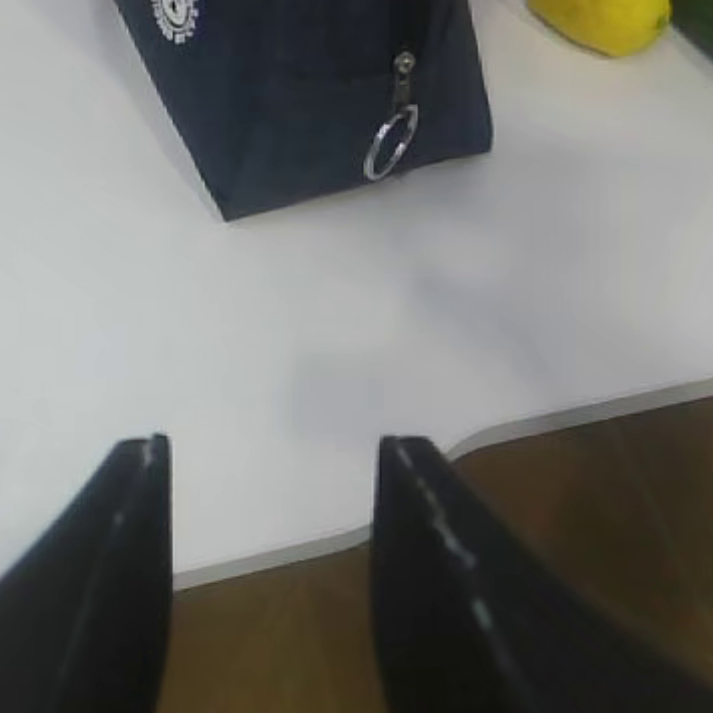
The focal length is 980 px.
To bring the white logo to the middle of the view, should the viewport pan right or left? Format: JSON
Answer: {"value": "left"}
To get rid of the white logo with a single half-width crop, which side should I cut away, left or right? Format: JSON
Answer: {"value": "left"}
